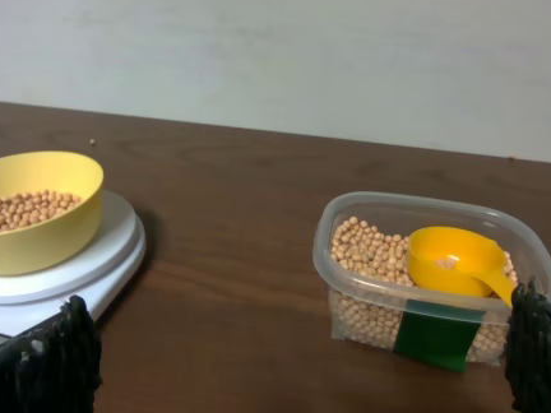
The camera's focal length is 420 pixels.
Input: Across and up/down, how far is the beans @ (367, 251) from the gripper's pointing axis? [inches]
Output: Right: 2.2 in, down: 4.1 in
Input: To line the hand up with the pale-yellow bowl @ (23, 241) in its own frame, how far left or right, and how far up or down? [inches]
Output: Left: 6.9 in, down: 2.7 in
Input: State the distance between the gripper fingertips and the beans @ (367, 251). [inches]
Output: Roughly 9.2 in
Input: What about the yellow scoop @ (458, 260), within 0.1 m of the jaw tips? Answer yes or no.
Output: No
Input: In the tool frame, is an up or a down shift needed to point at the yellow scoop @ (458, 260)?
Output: Down
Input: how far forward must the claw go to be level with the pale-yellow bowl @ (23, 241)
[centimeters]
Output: Roughly 15.6 cm
